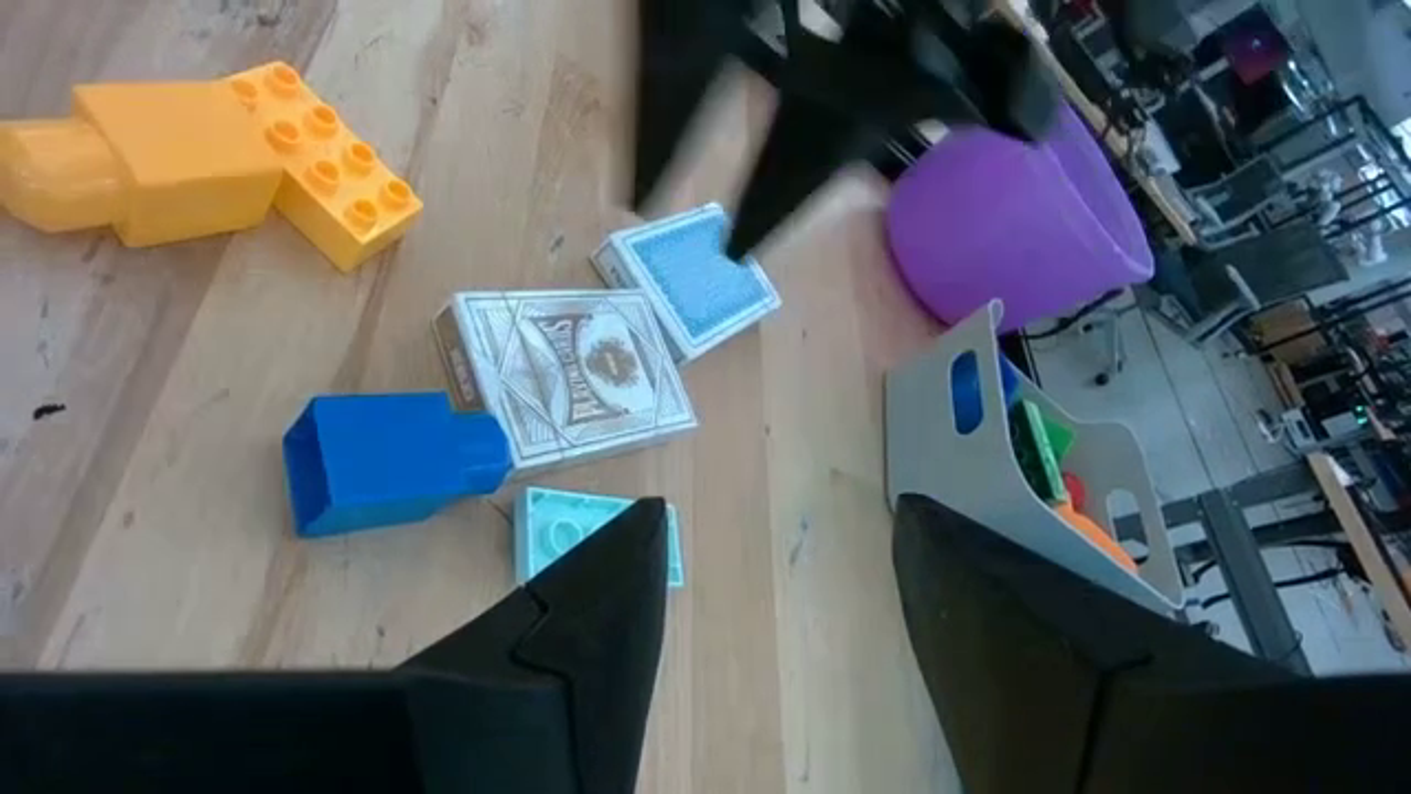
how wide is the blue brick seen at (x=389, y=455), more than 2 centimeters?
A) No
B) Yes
B

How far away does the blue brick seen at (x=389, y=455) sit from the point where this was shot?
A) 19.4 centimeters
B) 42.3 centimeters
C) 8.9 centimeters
A

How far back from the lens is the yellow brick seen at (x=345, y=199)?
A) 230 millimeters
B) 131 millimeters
A

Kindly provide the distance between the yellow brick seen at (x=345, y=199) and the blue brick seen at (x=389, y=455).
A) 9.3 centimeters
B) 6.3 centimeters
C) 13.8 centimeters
A

